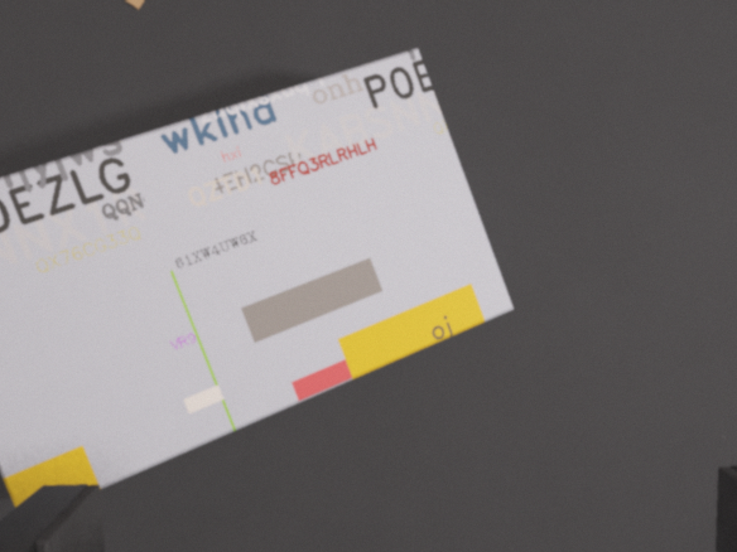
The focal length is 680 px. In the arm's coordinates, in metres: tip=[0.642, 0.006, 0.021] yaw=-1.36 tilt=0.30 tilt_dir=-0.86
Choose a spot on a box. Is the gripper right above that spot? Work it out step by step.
Box: at (207, 274)
Spot straight below the gripper: (296, 432)
Gap right in the picture: about -0.029 m
Gap up in the picture: about 0.049 m
Picture right, in the arm's axes = (cos(yaw), sin(yaw)) = (cos(-1.36), sin(-1.36)) = (0.209, -0.978)
Picture up, in the arm's axes = (-sin(yaw), cos(yaw)) = (0.978, 0.209)
Move = gap right * picture right + gap up * picture up = -0.029 * (0.209, -0.978) + 0.049 * (0.978, 0.209) = (0.042, 0.039) m
Target = tip + move = (0.642, 0.006) + (0.042, 0.039) = (0.684, 0.045) m
Distance to move = sqrt(0.042^2 + 0.039^2) = 0.057 m
Lined up (within 0.02 m)? 0.057 >= 0.02, so no
